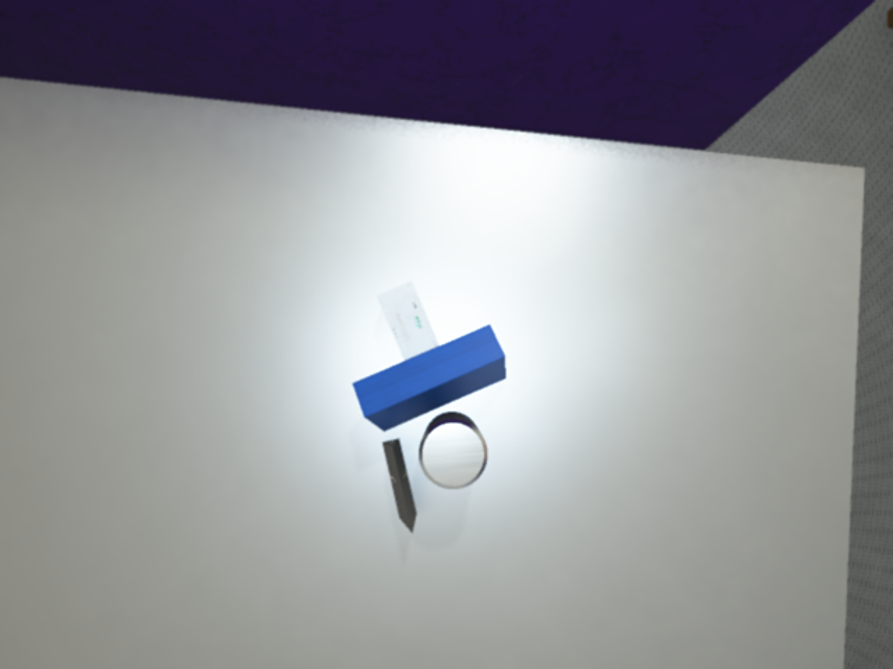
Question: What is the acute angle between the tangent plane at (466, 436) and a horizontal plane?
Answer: Roughly 2°

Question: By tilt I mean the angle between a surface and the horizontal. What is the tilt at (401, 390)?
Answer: Roughly 16°

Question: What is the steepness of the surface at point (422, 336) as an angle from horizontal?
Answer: Roughly 0°

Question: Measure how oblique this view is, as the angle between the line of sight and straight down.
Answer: Roughly 5°

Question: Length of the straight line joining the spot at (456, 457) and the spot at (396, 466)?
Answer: Roughly 7.7 cm

